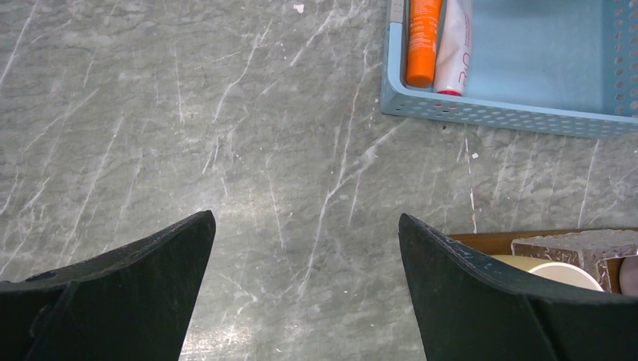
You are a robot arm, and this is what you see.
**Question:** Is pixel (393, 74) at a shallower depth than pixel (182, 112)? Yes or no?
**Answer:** Yes

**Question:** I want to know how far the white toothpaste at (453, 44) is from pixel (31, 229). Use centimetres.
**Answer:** 46.9 cm

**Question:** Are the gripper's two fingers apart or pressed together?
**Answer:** The two fingers are apart, with a wide gap between them.

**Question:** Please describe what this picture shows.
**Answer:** Two dark gripper fingers extend over a grey marbled surface, with a blue basket holding an orange tube and a white tube at the upper right and a brown container of assorted objects at the lower right.

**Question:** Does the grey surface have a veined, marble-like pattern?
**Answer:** Yes, the grey surface has pale, marble-like veins.

